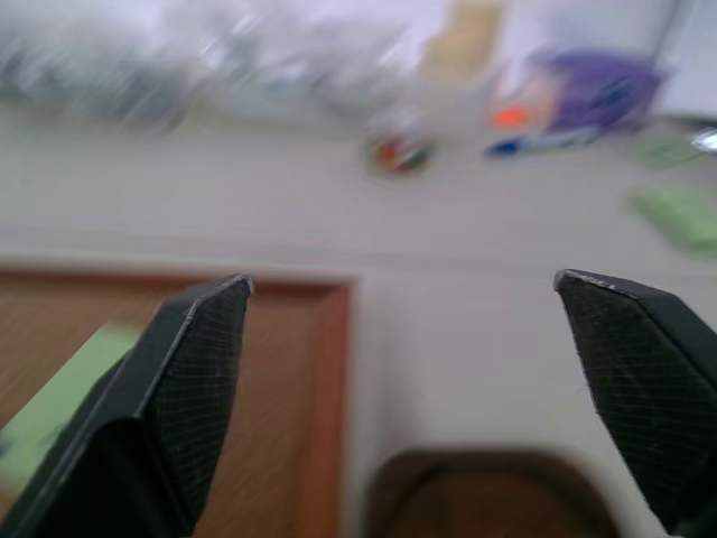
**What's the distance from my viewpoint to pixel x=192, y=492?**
2.6 inches

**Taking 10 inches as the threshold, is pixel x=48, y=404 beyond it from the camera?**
nope

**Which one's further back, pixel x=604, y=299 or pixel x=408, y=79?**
pixel x=408, y=79

